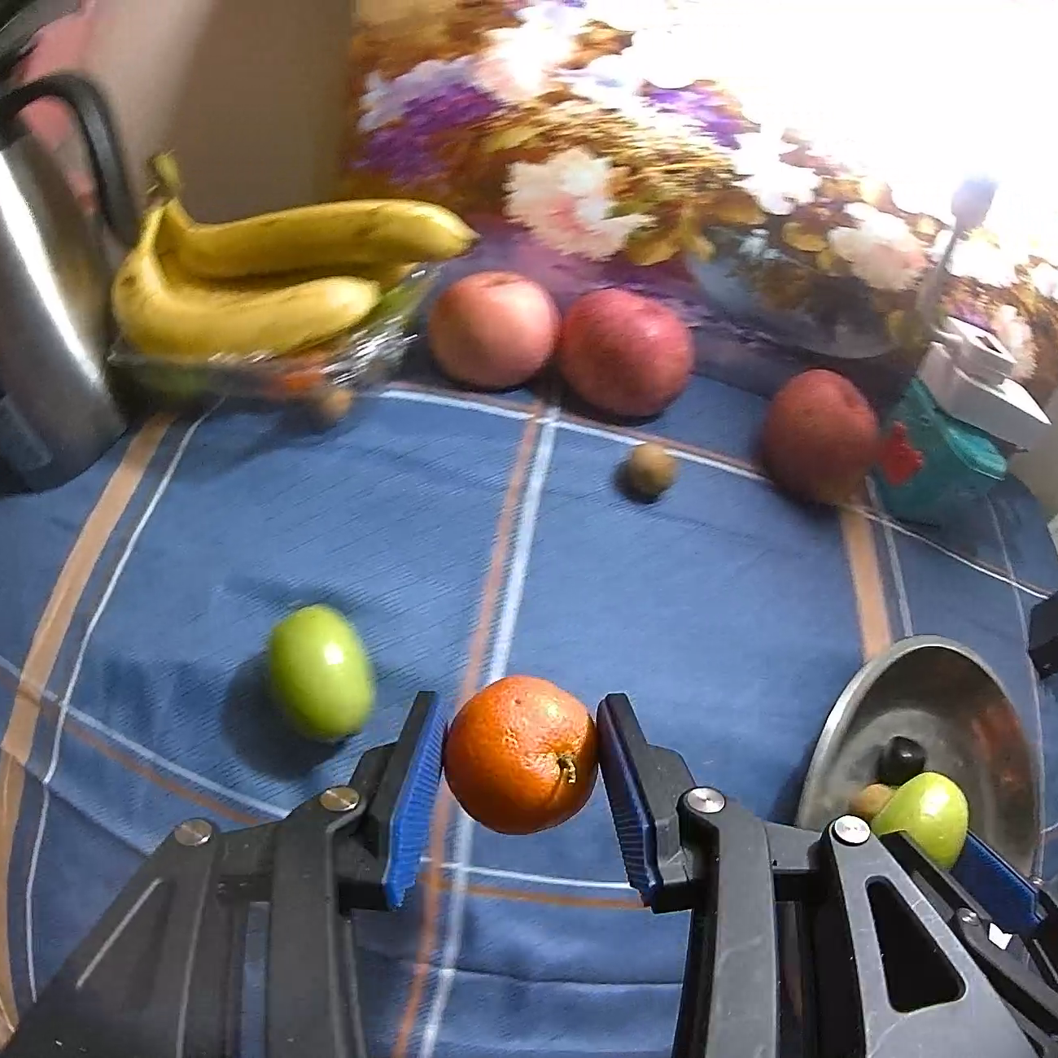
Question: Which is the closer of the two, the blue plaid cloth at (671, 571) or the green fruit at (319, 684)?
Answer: The green fruit is in front.

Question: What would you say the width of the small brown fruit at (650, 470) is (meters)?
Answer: Best guess: 0.027 m.

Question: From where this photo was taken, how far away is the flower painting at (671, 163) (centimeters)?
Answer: About 20.3 cm.

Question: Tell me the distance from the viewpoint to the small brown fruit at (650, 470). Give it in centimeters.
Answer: Somewhere near 23.6 cm.

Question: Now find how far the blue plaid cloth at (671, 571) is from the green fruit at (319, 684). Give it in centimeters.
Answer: Somewhere around 16.2 cm.

